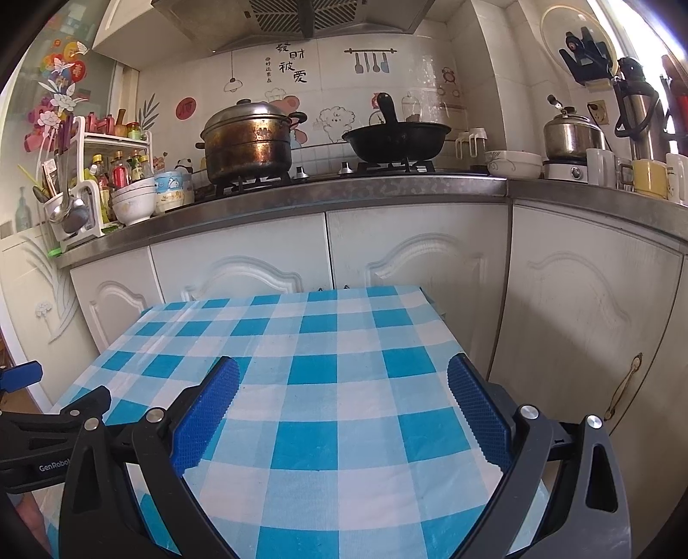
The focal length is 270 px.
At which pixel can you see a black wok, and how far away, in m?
(396,137), 0.567 m

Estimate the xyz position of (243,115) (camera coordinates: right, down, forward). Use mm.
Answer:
(-258, -424, 531)

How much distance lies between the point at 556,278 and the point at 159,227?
2.559 feet

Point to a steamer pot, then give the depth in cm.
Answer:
[249, 142], 56.3 cm

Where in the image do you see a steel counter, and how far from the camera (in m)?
[344,189], 0.444 m

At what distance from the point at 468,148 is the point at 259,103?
0.674 meters

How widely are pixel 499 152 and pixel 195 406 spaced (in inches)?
27.77

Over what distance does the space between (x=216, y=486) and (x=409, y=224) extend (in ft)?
1.653

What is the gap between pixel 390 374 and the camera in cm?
28.2

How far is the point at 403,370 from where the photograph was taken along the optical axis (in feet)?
0.936

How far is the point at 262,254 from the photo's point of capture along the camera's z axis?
1.648ft

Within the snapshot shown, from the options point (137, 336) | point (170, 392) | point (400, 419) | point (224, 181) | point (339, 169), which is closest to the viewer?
point (400, 419)

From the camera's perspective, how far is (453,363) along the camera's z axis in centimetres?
10.7

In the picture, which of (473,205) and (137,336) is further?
(473,205)

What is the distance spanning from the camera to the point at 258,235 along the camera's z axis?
488mm

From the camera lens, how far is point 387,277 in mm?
534

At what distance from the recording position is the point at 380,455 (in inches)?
7.22

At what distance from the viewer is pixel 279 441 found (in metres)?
0.201

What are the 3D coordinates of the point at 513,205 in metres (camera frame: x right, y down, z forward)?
(0.367, -0.173, 0.480)

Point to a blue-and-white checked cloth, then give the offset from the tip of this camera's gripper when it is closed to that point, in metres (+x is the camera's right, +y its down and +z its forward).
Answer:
(326, 387), offset (-0.022, 0.074, 0.141)

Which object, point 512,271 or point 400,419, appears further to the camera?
point 512,271
